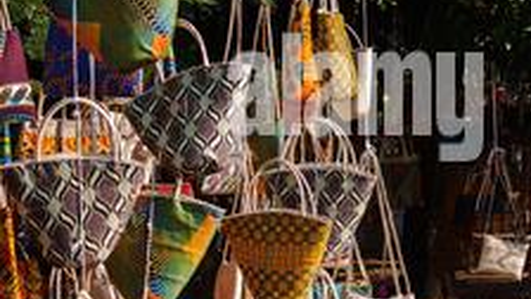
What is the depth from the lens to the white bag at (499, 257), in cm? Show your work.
Edges: (479, 253), (526, 262)
Physical size parallel to the image plane ~ 29.4 cm
Size in pixels = sqrt((526 - 479)**2 + (262 - 253)**2) = 48 px
Focal length ~ 1910 px
Depth = focal length * physical size / size in pixels = 1910 * 29.4 / 48 = 1169.9 cm
